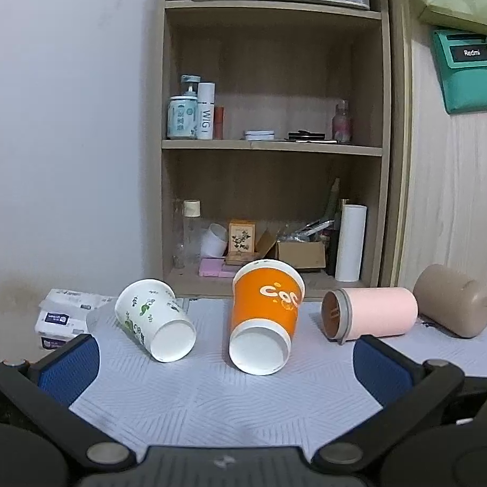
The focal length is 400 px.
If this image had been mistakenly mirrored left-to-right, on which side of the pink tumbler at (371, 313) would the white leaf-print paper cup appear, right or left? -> right
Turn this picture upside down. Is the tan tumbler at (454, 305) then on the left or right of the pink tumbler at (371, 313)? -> left
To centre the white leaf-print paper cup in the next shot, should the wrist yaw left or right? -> left
